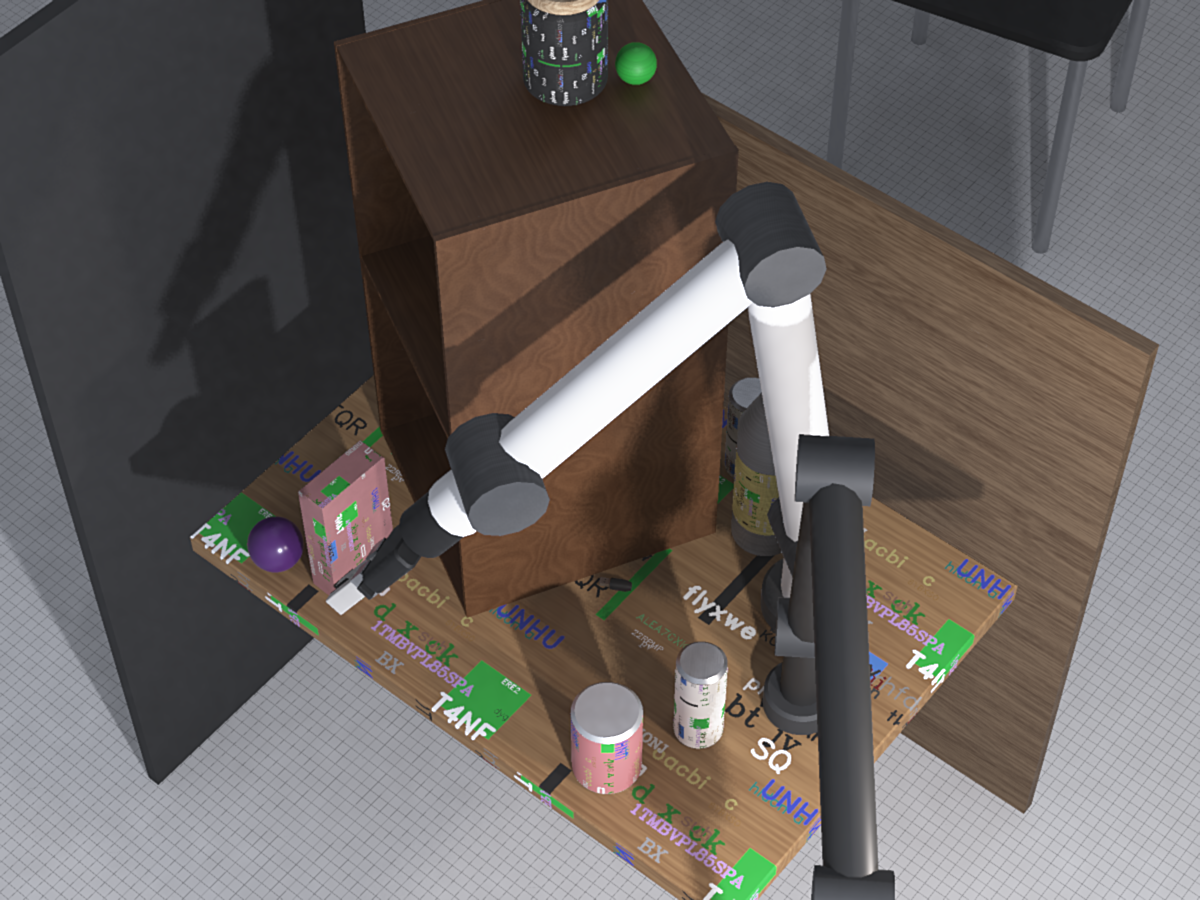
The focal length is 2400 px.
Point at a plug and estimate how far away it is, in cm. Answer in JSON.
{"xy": [616, 584], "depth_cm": 267.2}
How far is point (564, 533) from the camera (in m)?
2.611
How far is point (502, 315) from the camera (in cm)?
229.5
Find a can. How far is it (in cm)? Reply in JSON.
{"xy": [700, 694], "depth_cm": 246.5}
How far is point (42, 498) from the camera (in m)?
3.716
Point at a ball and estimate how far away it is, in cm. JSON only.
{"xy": [275, 544], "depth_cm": 265.2}
